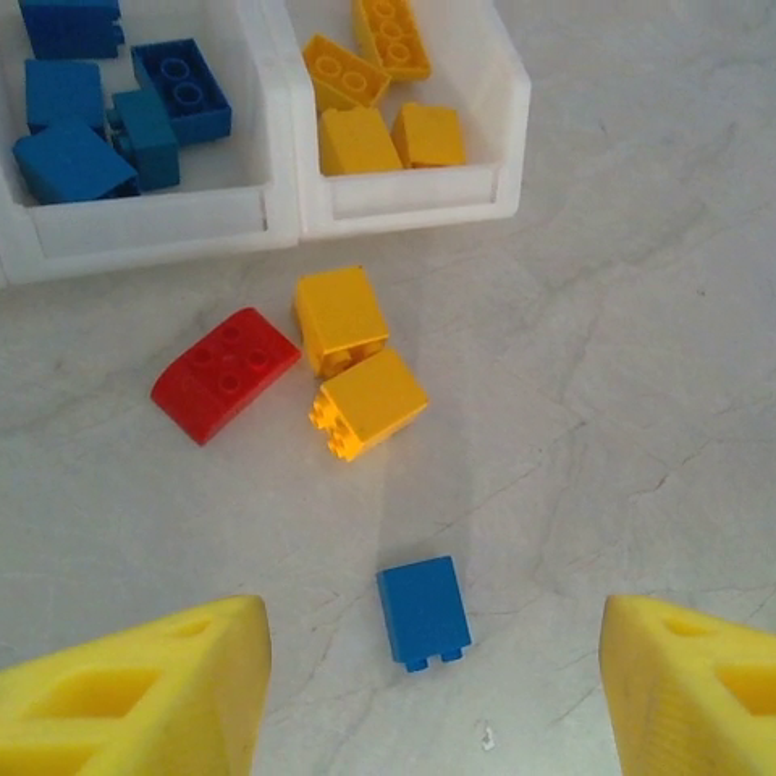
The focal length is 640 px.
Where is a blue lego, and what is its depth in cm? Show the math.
Pixel: (419, 594)
Endpoints: (412, 565), (433, 655)
Size in pixels = sqrt((433 - 412)^2 + (655 - 565)^2) = 92 px
Actual size ≈ 3.7 cm
Distance from the camera = focal length * actual size / size in pixels = 640 * 3.7 / 92 = 25.7 cm
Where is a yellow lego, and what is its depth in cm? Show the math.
Pixel: (377, 396)
Endpoints: (323, 430), (412, 373)
Size in pixels = sqrt((412 - 323)^2 + (430 - 373)^2) = 106 px
Actual size ≈ 4.8 cm
Distance from the camera = focal length * actual size / size in pixels = 640 * 4.8 / 106 = 29.0 cm
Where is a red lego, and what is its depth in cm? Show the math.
Pixel: (225, 371)
Endpoints: (172, 418), (272, 328)
Size in pixels = sqrt((272 - 172)^2 + (418 - 328)^2) = 135 px
Actual size ≈ 5.9 cm
Distance from the camera = focal length * actual size / size in pixels = 640 * 5.9 / 135 = 28.0 cm
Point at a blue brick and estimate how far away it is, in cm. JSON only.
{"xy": [68, 165], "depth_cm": 26.9}
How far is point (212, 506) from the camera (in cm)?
27.2
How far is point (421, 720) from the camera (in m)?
0.267
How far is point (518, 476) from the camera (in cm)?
32.0
